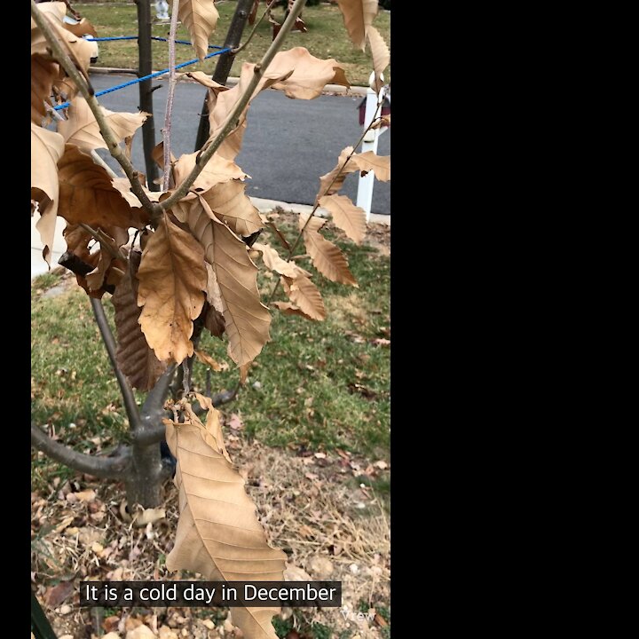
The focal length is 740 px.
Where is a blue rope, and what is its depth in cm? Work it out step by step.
Location: (145, 76)
Edges: (52, 108), (227, 49)
Size in the image = sqrt((227 - 52)**2 + (108 - 49)**2) = 185 px
True size ~ 55.0 cm
Distance from the camera = focal length * true size / size in the image = 740 * 55.0 / 185 = 220.0 cm
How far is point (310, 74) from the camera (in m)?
1.684
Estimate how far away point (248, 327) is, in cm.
150.8
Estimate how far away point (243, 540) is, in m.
1.382
